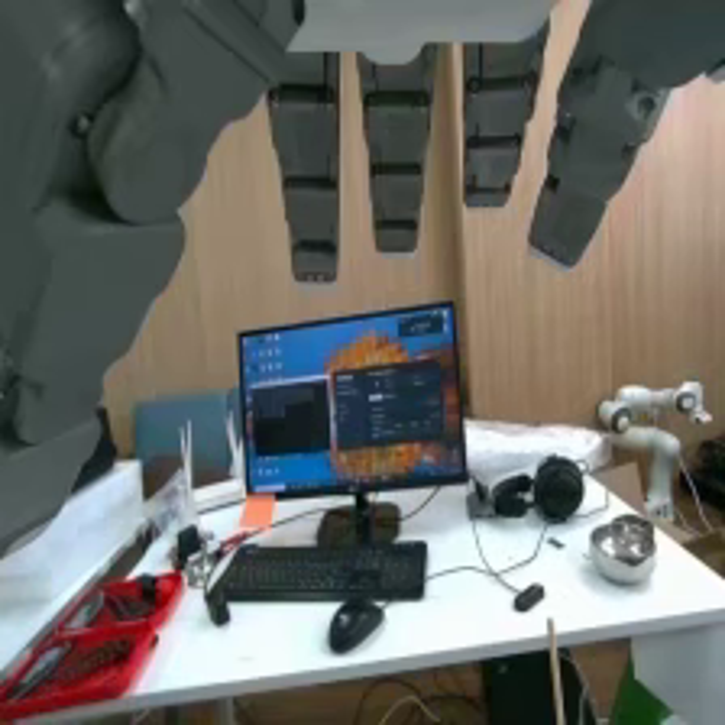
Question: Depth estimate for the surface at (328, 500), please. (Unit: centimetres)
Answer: It's 127.9 cm away.

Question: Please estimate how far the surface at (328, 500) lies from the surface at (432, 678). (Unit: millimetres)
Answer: About 877 mm.

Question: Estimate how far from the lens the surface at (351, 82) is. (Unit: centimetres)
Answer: Roughly 266.8 cm from the viewpoint.

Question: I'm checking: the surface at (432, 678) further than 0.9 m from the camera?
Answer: Yes.

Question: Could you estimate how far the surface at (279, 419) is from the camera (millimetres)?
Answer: Looks like 1109 mm.

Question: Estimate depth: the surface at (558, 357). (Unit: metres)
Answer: Roughly 2.536 m from the viewpoint.

